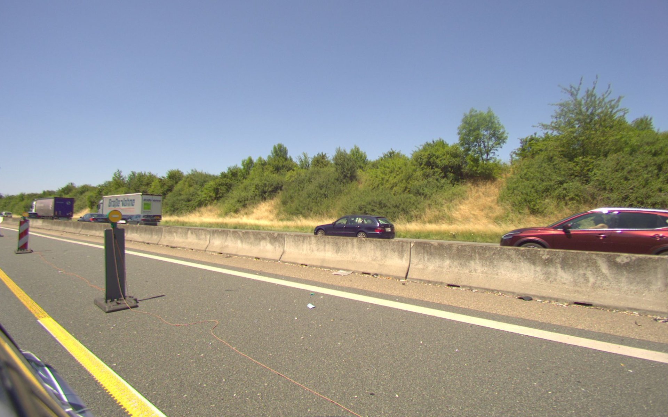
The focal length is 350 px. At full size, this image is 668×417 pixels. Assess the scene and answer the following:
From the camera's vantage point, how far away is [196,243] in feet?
43.0

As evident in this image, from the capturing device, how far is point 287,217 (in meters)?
40.0

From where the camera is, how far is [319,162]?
52.8 m

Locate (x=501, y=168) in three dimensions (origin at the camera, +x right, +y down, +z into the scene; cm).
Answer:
(1468, -318, 2949)

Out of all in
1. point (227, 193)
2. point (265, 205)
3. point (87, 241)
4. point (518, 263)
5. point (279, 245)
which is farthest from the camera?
point (227, 193)

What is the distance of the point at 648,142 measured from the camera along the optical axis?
23150mm

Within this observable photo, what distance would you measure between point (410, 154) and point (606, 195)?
19329 mm

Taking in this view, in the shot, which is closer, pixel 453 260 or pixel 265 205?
pixel 453 260

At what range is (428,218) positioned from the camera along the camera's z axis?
29.1 meters

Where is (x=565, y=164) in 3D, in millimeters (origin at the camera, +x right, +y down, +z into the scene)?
(16821, -2937, 24641)

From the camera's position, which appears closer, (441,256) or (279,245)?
(441,256)

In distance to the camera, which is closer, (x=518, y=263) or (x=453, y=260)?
(x=518, y=263)

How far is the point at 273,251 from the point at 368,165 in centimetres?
3945

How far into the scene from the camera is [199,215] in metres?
54.5

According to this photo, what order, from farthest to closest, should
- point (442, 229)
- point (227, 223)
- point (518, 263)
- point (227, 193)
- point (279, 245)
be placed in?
point (227, 193)
point (227, 223)
point (442, 229)
point (279, 245)
point (518, 263)

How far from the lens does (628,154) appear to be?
23217 millimetres

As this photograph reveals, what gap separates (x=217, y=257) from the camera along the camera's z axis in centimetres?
1094

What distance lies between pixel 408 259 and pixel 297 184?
39.0 metres

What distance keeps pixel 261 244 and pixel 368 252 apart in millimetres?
3954

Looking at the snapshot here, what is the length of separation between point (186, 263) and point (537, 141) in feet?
95.2

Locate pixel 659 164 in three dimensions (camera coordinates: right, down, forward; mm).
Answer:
(21244, -2677, 22275)

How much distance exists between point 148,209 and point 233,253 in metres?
35.7

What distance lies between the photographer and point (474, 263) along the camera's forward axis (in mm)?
6509
